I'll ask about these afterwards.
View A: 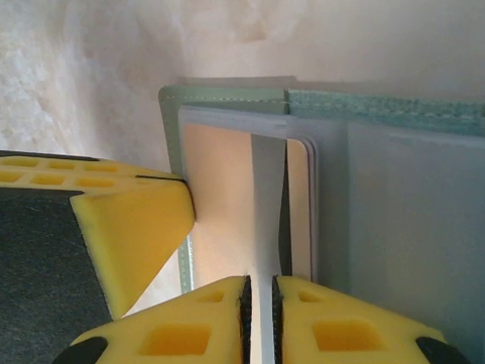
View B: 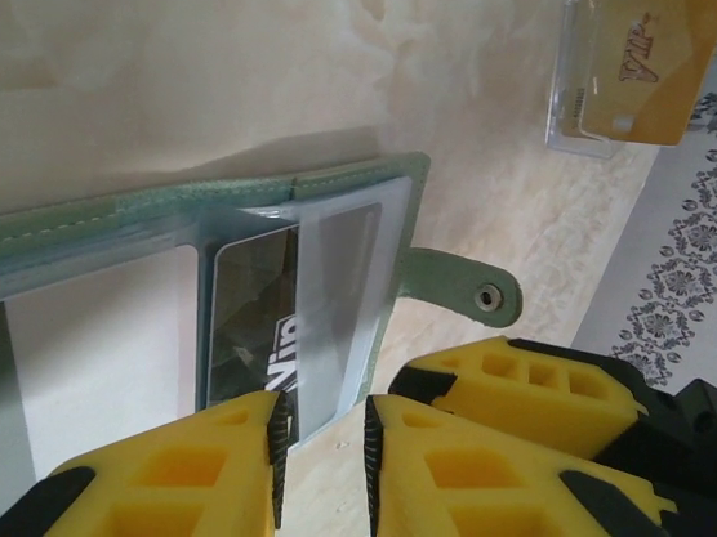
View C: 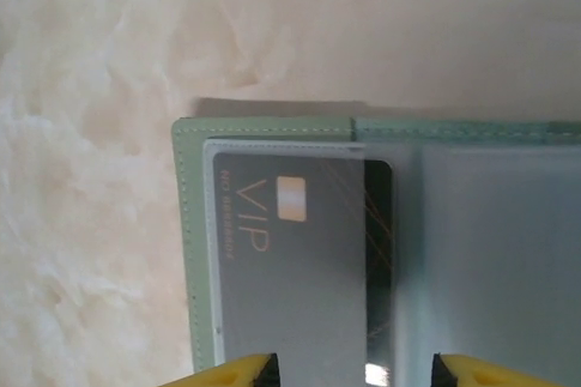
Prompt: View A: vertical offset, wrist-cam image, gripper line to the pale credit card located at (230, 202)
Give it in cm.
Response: up 0.9 centimeters

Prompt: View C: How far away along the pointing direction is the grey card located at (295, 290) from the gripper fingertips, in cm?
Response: 3.1 centimeters

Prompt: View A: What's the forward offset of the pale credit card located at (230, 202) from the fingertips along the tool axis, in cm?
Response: 2.6 centimeters

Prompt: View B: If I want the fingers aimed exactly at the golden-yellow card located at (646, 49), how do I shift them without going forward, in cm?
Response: right 14.1 centimeters, then up 4.7 centimeters

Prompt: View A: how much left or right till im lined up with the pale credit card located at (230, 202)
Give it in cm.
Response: left 0.9 centimeters

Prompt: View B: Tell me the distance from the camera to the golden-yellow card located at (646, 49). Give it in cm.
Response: 22.2 centimeters

